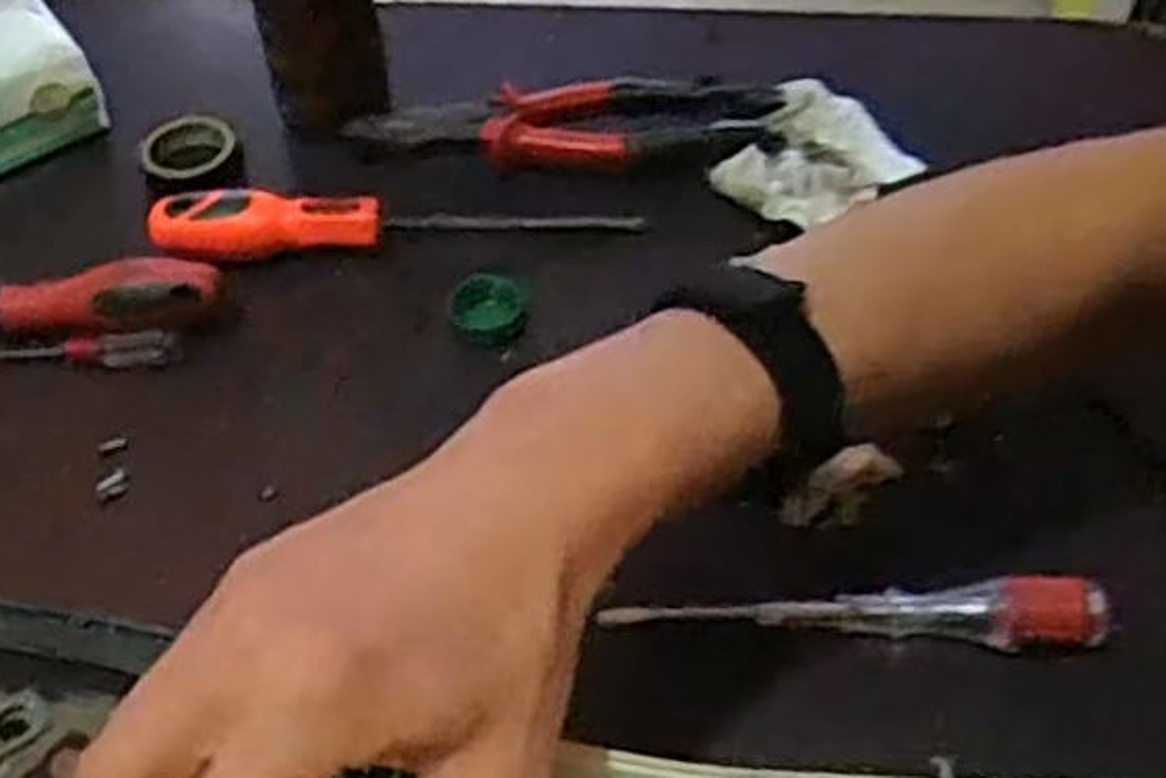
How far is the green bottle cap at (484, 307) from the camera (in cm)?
55.3
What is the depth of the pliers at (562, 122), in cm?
61.7
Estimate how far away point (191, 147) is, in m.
0.641
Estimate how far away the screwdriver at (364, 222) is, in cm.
59.0
